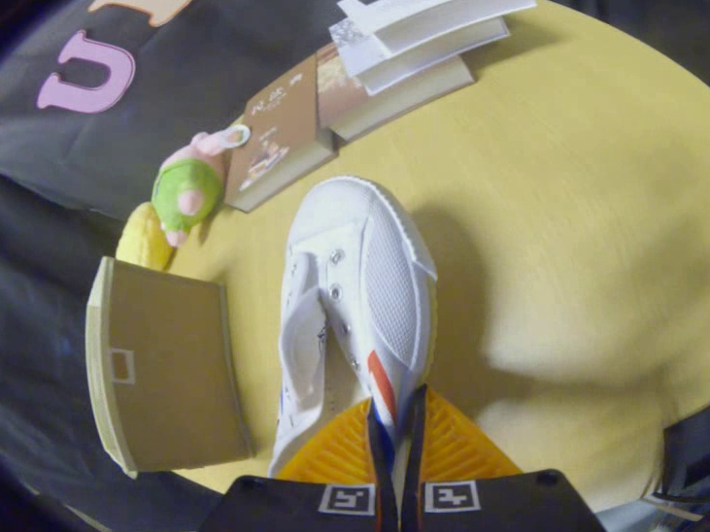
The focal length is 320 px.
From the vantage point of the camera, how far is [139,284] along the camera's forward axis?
314 millimetres

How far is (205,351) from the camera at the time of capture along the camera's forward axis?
1.144 ft

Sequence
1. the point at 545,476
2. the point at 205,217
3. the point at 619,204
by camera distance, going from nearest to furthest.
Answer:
the point at 545,476
the point at 619,204
the point at 205,217

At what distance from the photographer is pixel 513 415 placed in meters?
0.17

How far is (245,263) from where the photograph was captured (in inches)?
15.97

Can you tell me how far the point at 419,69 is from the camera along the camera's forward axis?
25.3 centimetres

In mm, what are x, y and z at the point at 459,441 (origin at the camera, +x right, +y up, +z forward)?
(35, -71, 91)

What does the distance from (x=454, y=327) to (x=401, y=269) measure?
0.370ft

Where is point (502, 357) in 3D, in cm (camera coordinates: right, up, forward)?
(9.8, -7.1, 18.9)

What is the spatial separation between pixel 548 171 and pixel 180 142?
911 mm

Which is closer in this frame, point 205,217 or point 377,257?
point 377,257

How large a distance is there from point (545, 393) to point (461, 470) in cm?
13.0

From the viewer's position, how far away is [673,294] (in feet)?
0.41

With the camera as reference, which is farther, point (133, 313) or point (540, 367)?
point (133, 313)

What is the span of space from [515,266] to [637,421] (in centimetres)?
15.7

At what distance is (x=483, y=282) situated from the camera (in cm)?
21.0

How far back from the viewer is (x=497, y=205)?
219mm

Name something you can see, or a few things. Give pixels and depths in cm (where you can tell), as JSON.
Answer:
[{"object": "yellow table", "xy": [605, 208], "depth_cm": 16.6}, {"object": "white canvas shoe", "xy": [351, 294]}, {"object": "brown cardboard storage box", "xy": [167, 361], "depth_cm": 30.0}, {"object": "yellow toy", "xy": [143, 239], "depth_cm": 53.9}]
